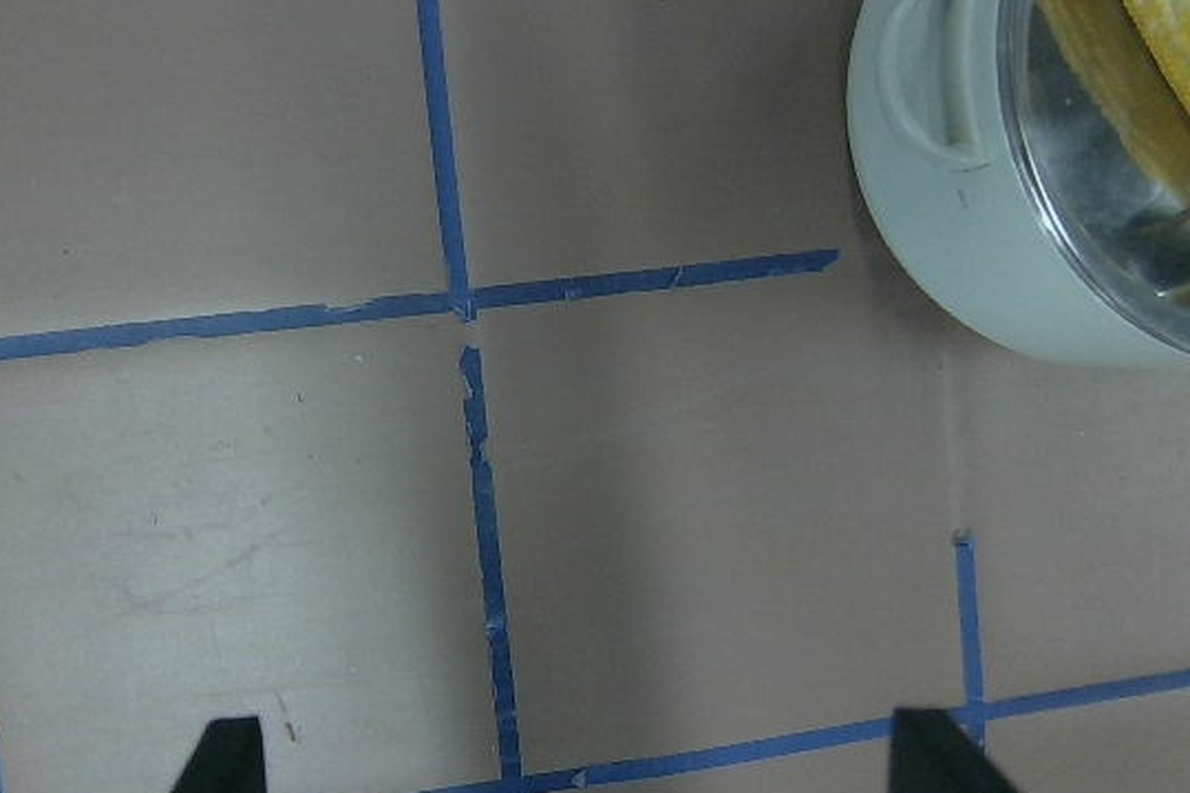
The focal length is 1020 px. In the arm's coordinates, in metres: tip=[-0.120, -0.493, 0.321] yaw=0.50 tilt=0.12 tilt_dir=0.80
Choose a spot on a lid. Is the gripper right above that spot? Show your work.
Lid: at (1093, 113)
Where the gripper would land: (440, 443)
Error right in the picture ≈ 0.295 m
Error up in the picture ≈ 0.149 m
Picture right, in the arm's axes = (cos(yaw), sin(yaw)) = (cos(0.50), sin(0.50)) = (0.878, 0.479)
Picture up, in the arm's axes = (-sin(yaw), cos(yaw)) = (-0.479, 0.878)
Move = error right × picture right + error up × picture up = 0.295 × (0.878, 0.479) + 0.149 × (-0.479, 0.878) = (0.188, 0.272) m
Target = tip + move = (-0.120, -0.493) + (0.188, 0.272) = (0.068, -0.221) m
Length of the move = √(0.188² + 0.272²) = 0.331 m
Lined up (within 0.02 m)? 0.331 ≥ 0.02, so no
